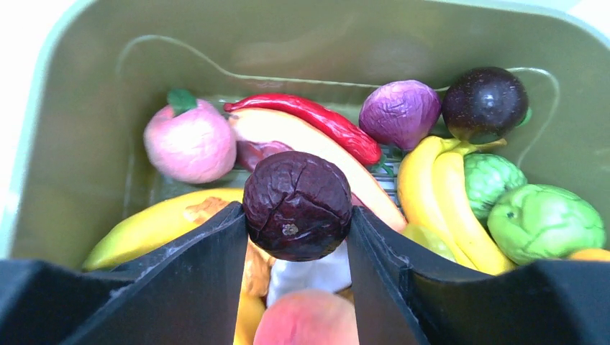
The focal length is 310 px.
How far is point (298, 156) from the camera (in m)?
0.128
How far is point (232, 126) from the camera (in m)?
0.300
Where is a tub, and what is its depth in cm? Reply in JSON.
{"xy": [79, 93], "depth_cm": 18.3}
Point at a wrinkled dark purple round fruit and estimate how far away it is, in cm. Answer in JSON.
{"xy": [296, 204], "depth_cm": 11.6}
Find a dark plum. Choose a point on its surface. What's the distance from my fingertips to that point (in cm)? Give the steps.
Where the fingertips would meet: at (297, 209), depth ≈ 14.9 cm
Dark plum: at (484, 100), depth ≈ 24.7 cm
Ahead = object depth - fingertip depth = 24.7 - 14.9 = 9.8 cm
Right of the fingertips ≈ 14.8 cm
Down from the fingertips ≈ -7.4 cm
Distance = √(ahead² + right² + down²) = √(9.8² + 14.8² + (-7.4)²) = 19.2 cm
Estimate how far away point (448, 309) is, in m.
0.050
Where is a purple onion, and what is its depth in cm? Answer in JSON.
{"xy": [400, 112], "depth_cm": 27.0}
